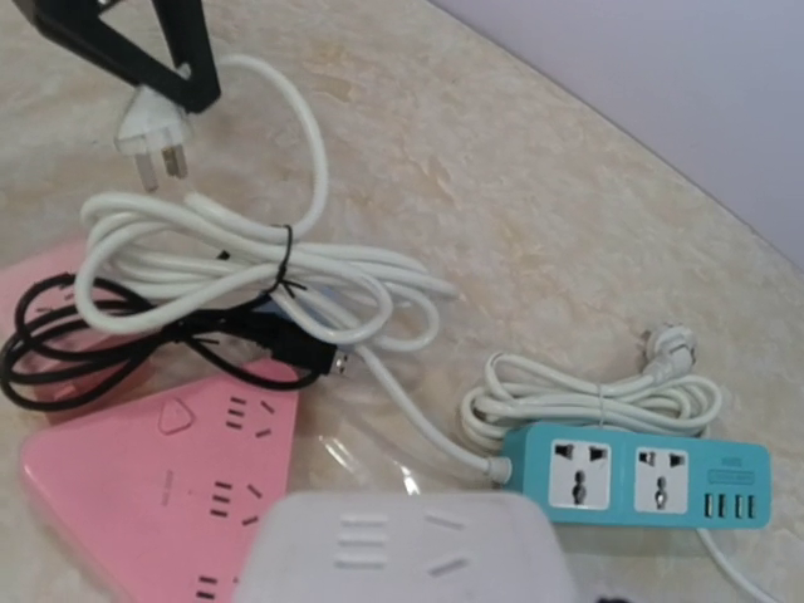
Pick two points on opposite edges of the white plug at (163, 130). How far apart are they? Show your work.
Actual size ~ 3.0 cm
Endpoints: (127, 155), (187, 114)
Size in pixels = sqrt((187 - 127)**2 + (155 - 114)**2) = 73 px
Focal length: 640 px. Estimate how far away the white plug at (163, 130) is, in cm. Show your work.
Depth = focal length * actual size / size in pixels = 640 * 3.0 / 73 = 26.3 cm
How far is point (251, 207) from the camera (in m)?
0.404
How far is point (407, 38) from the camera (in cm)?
56.3
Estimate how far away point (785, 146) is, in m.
0.484
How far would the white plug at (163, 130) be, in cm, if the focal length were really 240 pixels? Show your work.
Depth = focal length * actual size / size in pixels = 240 * 3.0 / 73 = 9.9 cm
